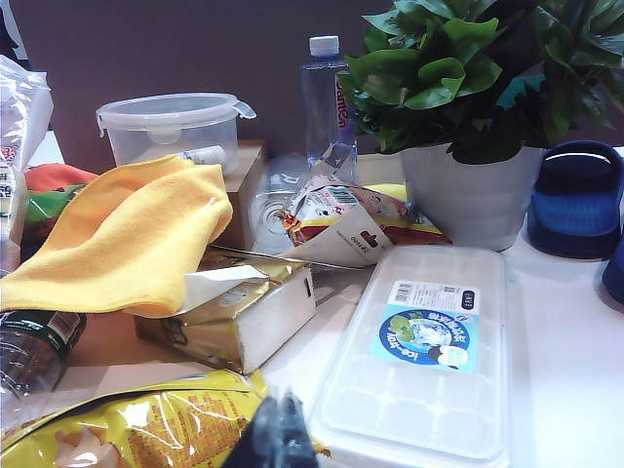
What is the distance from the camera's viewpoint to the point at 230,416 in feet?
0.81

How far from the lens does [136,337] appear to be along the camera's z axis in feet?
1.36

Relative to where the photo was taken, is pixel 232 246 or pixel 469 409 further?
pixel 232 246

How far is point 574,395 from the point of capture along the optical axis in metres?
0.31

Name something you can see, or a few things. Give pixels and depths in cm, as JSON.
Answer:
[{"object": "ice tray", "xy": [420, 362], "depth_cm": 30.0}]

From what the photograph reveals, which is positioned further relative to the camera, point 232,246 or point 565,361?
point 232,246

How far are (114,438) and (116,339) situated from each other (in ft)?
0.65

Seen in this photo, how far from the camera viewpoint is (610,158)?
54.6 cm

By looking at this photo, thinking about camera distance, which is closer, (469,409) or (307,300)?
(469,409)

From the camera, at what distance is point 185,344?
364 mm

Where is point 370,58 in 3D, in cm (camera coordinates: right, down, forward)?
(4.4, -14.6, 37.2)

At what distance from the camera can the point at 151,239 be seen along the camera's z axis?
0.40m

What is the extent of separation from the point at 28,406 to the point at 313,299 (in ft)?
0.78

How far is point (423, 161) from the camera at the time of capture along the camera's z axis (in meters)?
0.44

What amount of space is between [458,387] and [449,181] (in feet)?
0.73

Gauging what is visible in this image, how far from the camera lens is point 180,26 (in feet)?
2.13

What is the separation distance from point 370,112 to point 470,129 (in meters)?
0.09

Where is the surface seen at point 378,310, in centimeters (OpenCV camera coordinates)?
(4.9, 6.3, 35.6)
